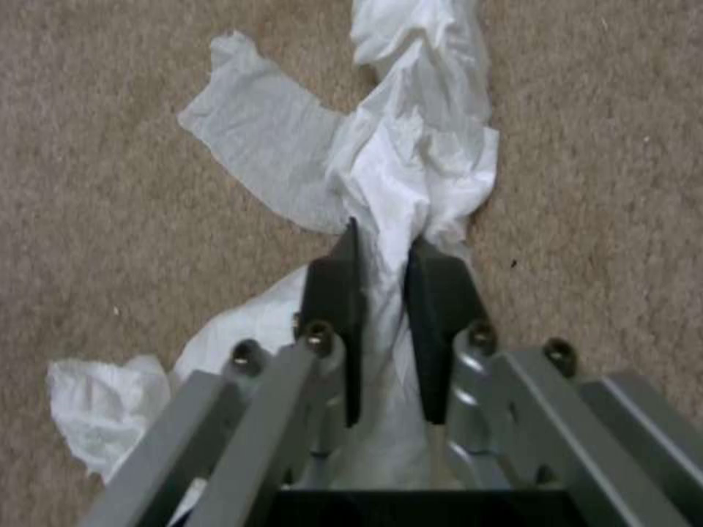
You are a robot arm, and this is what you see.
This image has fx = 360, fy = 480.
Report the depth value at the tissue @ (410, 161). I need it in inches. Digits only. 5.0
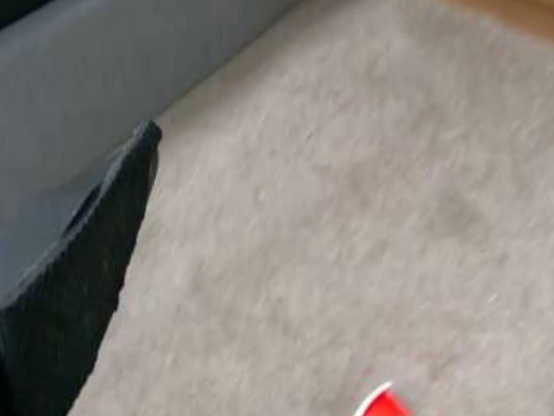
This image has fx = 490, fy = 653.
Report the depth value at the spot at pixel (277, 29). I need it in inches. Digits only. 31.8
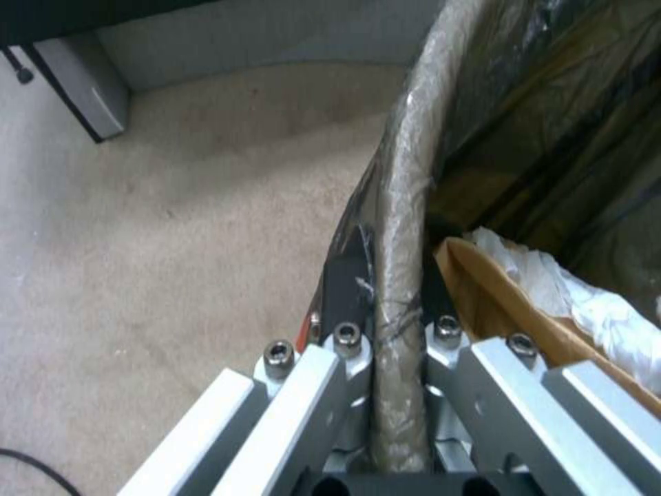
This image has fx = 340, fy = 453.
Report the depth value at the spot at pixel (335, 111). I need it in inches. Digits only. 23.9
